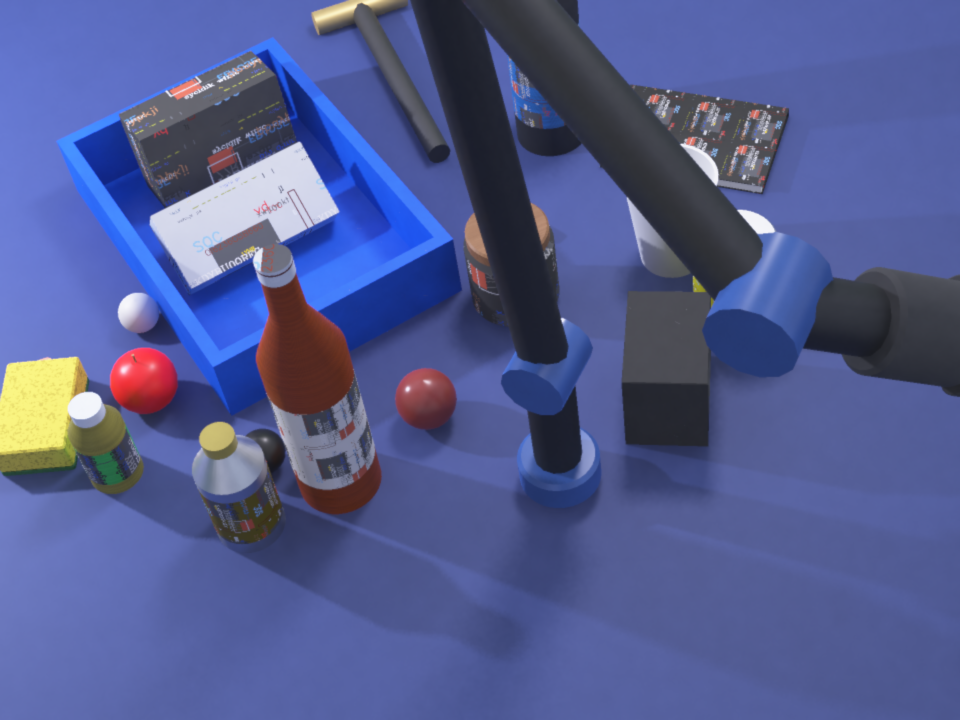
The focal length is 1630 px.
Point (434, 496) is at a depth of 1.5 m.
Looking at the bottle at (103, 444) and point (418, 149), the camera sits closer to the bottle at (103, 444).
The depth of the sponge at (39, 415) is 1.5 m.
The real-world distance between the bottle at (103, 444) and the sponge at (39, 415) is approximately 0.1 m.
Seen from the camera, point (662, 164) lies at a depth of 0.9 m.
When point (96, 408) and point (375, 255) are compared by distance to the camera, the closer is point (96, 408).
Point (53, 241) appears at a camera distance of 1.7 m.
